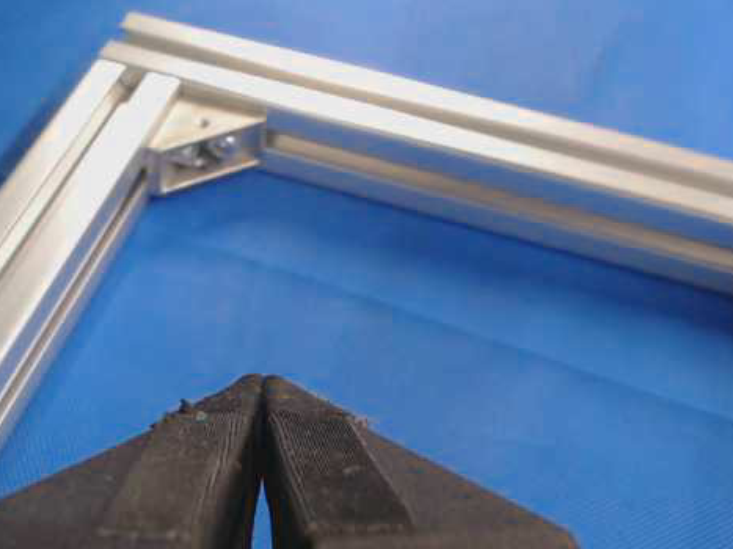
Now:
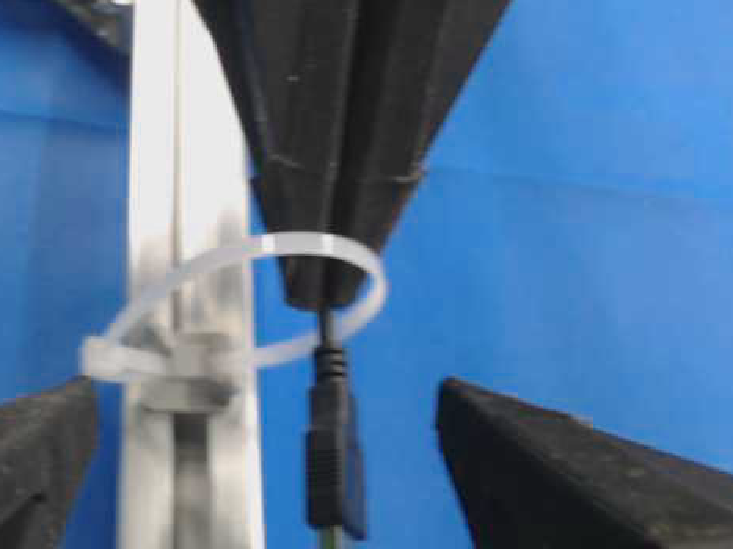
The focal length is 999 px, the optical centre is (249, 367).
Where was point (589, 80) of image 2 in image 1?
out of view
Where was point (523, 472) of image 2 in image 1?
on the gripper
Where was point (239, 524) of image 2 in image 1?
out of view
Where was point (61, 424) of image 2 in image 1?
on the gripper
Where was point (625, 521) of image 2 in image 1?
on the gripper
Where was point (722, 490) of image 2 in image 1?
on the gripper
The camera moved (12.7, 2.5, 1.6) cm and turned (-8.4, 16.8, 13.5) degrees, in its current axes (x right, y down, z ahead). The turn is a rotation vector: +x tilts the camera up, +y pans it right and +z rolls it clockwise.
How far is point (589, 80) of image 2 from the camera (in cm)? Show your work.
Same point in image 1: out of view, so can't triangulate
Estimated depth ≈ 34.2 cm
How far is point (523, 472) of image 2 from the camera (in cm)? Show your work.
Same point in image 1: it moves with the camera, so can't triangulate
Estimated depth ≈ 11.6 cm
